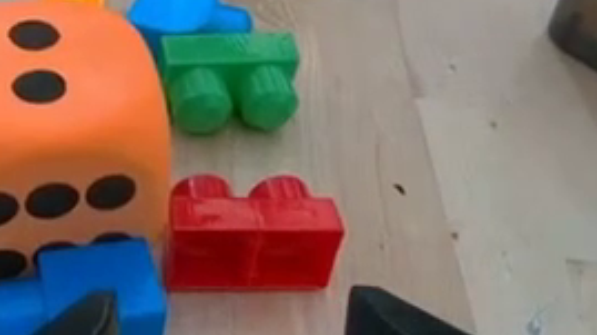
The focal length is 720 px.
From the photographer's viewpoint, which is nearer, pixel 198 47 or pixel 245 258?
pixel 245 258

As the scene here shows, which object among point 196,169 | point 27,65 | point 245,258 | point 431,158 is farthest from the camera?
point 431,158

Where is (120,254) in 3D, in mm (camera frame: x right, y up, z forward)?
(-60, -29, 236)

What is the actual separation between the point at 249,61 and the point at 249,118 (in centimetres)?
2.7

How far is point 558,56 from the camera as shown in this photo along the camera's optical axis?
17.40 inches

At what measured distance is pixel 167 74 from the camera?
0.322 m

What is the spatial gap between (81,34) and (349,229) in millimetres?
140

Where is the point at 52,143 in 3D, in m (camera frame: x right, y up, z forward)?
(-0.073, 0.007, 0.204)

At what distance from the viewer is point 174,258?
0.259 metres

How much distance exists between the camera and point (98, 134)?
8.30 inches

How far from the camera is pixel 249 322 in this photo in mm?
268

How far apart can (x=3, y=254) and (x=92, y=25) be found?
84 millimetres

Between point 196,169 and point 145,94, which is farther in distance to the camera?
point 196,169

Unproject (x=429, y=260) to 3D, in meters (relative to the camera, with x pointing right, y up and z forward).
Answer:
(0.052, -0.039, 0.310)

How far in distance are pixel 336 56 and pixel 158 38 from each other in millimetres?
108

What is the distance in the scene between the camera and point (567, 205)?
0.353 meters

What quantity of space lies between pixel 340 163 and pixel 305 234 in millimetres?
83

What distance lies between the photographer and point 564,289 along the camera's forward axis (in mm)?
315

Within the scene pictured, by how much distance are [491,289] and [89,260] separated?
165 millimetres

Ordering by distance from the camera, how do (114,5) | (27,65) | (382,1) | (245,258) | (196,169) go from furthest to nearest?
1. (382,1)
2. (114,5)
3. (196,169)
4. (245,258)
5. (27,65)

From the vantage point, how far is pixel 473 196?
344mm

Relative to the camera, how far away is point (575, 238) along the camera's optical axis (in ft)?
1.109

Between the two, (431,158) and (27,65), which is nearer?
(27,65)
